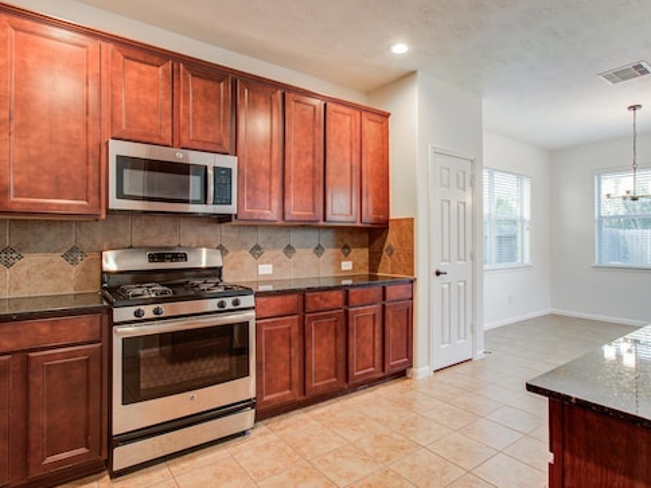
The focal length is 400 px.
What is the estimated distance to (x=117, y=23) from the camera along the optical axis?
288 cm

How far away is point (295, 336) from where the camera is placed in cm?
299

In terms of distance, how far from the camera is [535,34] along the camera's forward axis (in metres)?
2.95

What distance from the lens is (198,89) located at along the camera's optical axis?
283cm

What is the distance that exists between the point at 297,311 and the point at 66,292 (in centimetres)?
151

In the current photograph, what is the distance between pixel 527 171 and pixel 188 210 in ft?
17.9

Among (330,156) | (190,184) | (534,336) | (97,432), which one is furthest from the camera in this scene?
(534,336)

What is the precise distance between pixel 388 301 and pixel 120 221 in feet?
7.17

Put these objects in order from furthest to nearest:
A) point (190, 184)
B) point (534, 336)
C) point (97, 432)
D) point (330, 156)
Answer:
point (534, 336)
point (330, 156)
point (190, 184)
point (97, 432)

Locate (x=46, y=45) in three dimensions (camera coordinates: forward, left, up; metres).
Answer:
(2.37, 1.58, 1.13)

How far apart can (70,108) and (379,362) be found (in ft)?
9.45

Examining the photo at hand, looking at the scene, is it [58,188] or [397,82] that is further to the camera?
[397,82]

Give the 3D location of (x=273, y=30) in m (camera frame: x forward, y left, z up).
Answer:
(3.00, 0.38, 1.60)

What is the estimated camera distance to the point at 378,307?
3.45 m

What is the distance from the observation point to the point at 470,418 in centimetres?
284

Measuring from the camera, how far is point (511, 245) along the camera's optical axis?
19.4ft

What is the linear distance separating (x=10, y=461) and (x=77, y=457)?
283 millimetres

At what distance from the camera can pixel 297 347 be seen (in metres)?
3.00

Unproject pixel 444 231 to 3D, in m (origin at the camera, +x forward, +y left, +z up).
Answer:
(3.91, -1.19, 0.12)

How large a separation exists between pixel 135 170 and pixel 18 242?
0.83m

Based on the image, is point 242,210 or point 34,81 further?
point 242,210

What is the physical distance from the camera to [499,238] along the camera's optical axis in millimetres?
5733

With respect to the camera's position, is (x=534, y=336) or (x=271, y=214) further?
(x=534, y=336)
